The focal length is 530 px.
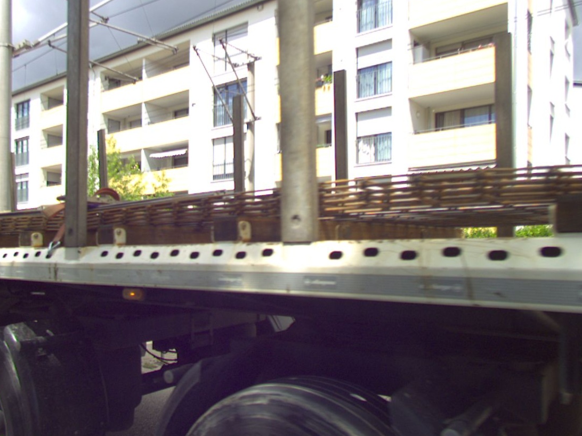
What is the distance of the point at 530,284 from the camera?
1226 millimetres

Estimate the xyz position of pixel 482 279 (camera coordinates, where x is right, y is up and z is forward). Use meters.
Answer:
(0.44, -0.14, 1.34)

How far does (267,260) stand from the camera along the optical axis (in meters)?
1.70

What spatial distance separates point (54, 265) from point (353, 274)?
143 centimetres

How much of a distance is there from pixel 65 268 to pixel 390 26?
5.86 feet

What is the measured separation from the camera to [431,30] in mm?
1373

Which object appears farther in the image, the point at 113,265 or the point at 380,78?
the point at 113,265

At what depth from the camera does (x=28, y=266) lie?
2199 millimetres

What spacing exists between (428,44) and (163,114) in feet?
3.40

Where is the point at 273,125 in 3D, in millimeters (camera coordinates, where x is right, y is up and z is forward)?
(-158, 745, 4508)

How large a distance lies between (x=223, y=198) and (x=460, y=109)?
2.61 ft

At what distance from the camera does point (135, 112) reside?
1.98 metres

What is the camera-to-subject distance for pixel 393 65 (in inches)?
52.9

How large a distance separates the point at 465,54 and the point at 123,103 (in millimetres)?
1113

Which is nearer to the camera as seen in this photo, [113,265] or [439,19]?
[439,19]

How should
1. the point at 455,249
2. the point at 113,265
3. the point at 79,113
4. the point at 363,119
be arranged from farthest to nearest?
the point at 113,265 > the point at 79,113 > the point at 363,119 > the point at 455,249

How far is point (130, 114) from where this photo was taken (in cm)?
185

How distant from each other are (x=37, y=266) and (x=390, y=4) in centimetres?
187

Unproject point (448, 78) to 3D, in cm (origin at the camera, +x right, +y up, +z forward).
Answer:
(36, 32, 135)

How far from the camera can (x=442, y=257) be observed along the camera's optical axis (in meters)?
1.34

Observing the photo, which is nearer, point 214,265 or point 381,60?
point 381,60

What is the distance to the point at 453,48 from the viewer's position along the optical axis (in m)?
1.33

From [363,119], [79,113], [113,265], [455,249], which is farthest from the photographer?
[113,265]
